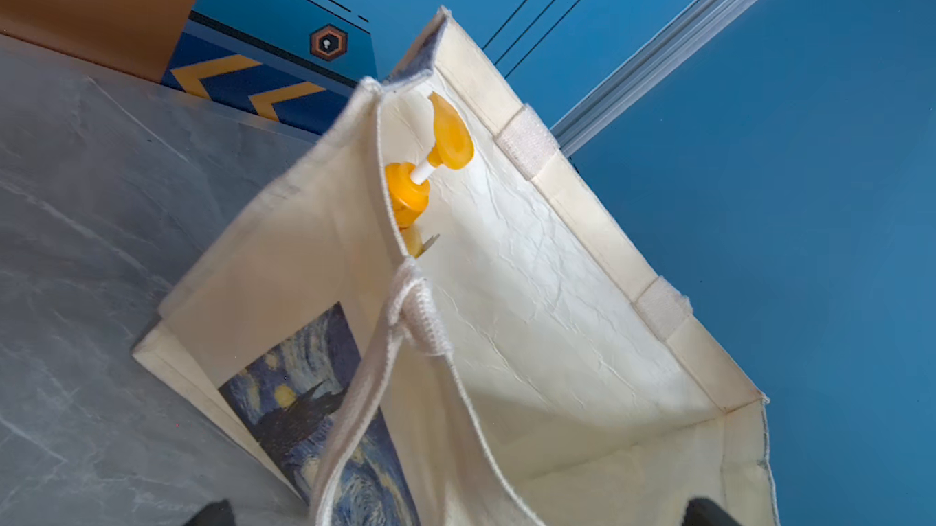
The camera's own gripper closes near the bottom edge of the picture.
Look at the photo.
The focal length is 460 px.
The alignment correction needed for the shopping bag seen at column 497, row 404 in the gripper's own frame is 3.5 cm right and 23.5 cm down.
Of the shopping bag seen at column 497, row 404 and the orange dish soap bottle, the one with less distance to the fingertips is the orange dish soap bottle.
